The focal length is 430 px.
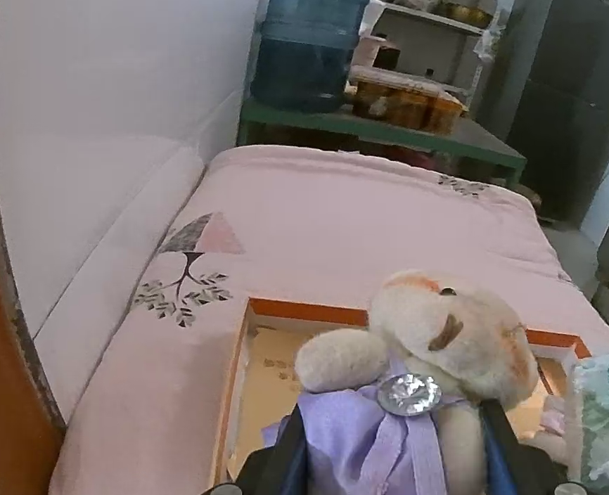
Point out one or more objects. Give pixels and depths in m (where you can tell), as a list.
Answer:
- orange-rimmed cardboard box (299, 310): 0.329 m
- cream plush bear (440, 344): 0.104 m
- dark fridge (574, 91): 1.858 m
- blue water jug (310, 38)

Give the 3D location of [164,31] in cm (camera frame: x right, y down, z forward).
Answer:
(-14.4, -20.9, 36.8)

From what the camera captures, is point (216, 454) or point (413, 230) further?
point (413, 230)

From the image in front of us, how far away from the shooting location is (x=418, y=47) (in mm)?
2165

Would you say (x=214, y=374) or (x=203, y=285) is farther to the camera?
(x=203, y=285)

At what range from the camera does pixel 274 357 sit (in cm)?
31.7

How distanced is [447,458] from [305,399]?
0.125 feet

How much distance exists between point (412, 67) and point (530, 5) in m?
0.748

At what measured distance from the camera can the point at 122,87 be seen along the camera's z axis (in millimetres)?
306

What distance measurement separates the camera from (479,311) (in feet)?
0.364

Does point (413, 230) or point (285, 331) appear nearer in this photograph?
point (285, 331)

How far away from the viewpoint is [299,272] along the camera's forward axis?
0.432 meters

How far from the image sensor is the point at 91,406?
0.854 ft

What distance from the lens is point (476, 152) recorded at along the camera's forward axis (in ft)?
3.684

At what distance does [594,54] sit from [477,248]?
2.015 meters

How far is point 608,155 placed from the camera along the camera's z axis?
2042mm

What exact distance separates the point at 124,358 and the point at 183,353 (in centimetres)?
4.8

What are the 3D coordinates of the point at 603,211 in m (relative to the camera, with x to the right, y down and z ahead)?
(1.712, -0.258, 2.075)
